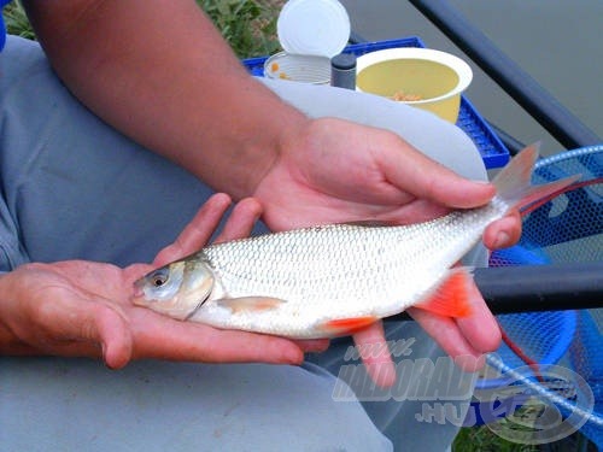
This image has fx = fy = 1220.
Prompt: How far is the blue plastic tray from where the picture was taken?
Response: approximately 1.24 meters

